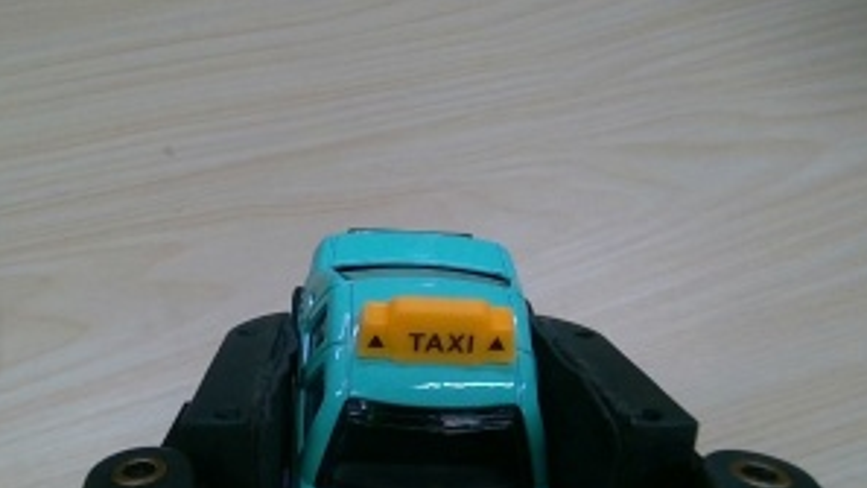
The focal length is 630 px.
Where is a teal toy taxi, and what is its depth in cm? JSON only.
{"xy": [415, 469], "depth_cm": 8.1}
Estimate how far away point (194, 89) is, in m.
0.23
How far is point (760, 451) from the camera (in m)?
0.15
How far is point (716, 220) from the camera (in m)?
0.19
